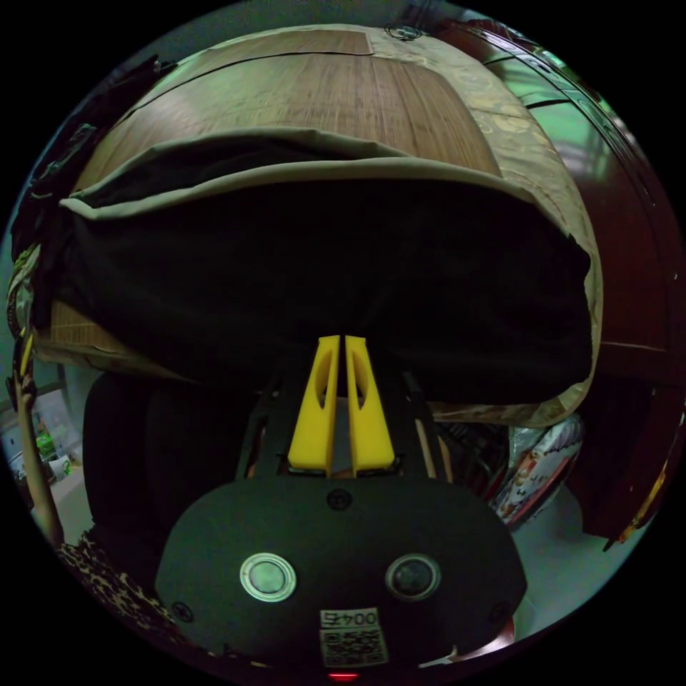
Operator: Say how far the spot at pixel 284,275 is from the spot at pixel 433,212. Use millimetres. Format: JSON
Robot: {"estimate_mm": 162}
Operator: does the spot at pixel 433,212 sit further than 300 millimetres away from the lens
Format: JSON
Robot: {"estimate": false}
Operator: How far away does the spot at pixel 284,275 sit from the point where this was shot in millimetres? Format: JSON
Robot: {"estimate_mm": 180}
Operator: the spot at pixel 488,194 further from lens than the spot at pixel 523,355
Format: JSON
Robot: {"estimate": false}
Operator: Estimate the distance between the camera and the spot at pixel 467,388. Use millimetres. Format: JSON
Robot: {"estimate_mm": 204}
